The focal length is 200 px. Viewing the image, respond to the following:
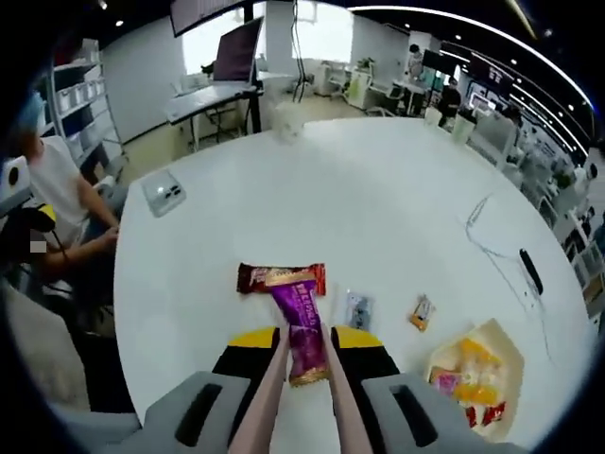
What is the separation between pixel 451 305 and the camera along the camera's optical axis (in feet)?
0.648

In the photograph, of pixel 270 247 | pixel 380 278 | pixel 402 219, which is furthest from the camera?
pixel 402 219

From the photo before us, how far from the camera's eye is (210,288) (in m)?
0.209

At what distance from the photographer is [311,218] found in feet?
0.927

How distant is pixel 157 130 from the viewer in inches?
110.50

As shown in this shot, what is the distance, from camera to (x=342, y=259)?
0.240 metres

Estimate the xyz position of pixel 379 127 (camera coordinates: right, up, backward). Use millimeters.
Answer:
(236, 345, -547)

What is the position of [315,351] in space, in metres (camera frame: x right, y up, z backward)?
(0.005, -0.067, -0.101)

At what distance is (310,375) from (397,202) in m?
0.298

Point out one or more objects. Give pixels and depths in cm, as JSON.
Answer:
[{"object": "white table", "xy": [378, 208], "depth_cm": 29.9}, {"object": "purple snack packet", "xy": [302, 326], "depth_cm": 12.3}]

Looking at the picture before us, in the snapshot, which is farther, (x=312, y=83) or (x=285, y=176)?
(x=312, y=83)

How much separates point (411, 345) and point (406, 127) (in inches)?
27.91

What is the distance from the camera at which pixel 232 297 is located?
0.205 m

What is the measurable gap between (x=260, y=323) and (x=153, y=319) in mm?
140

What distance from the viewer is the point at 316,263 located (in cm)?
22.5

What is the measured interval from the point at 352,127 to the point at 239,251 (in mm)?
486

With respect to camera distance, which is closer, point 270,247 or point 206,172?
point 270,247

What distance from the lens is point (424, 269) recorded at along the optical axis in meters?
0.232
